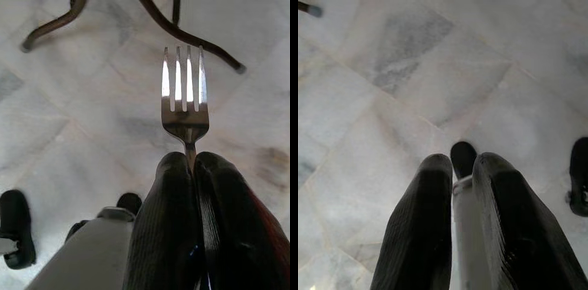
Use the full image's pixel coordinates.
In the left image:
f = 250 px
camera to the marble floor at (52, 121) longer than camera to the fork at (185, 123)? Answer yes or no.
yes
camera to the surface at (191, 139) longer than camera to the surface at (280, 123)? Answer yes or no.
no
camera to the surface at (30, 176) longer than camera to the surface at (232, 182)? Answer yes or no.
yes
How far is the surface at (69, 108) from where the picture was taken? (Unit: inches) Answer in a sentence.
Along the camera's viewing axis, the surface at (69, 108) is 27.1 inches out.
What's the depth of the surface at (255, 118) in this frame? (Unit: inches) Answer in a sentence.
The surface at (255, 118) appears at a camera distance of 26.2 inches.
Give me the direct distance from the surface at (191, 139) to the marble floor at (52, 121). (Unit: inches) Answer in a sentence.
Taking depth into account, the surface at (191, 139) and the marble floor at (52, 121) are 25.4 inches apart.
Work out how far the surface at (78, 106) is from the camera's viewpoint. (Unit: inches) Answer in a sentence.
In this image, the depth of the surface at (78, 106) is roughly 27.1 inches.
